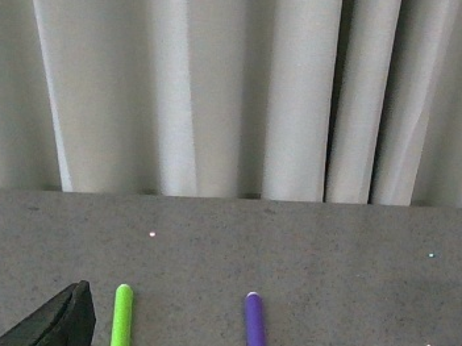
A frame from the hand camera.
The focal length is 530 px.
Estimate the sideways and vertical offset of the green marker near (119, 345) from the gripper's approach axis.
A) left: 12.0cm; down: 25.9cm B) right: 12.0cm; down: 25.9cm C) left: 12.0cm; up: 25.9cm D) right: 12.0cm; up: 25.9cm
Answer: A
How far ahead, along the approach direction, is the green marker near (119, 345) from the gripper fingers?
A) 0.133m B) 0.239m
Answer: B
